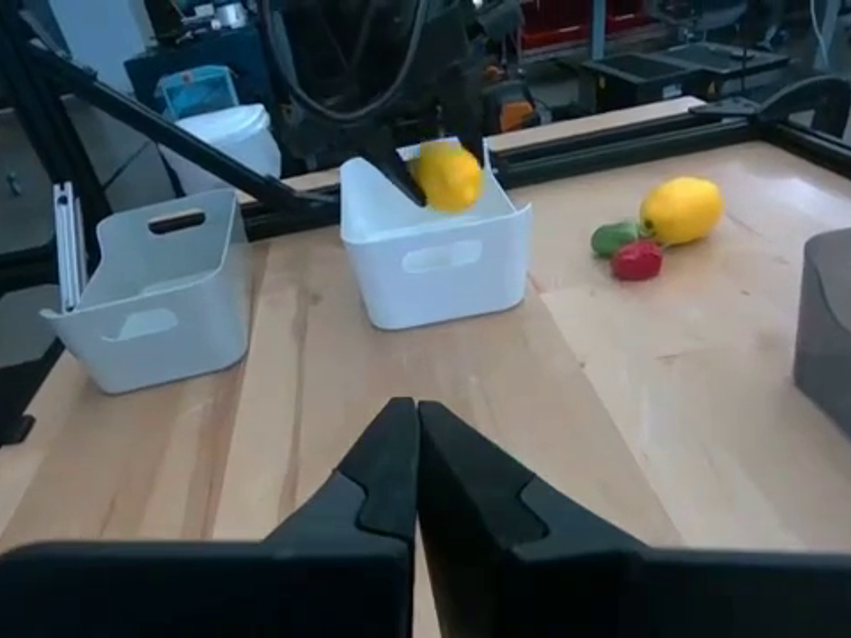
- Horizontal centring check: should the small pepper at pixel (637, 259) move left or right, with the camera held still?
- Left.
- Would the fingertips go beyond being level with the small pepper if the gripper moved 10 cm the way it points? Write 1 for yes and 0 for no.
- 0
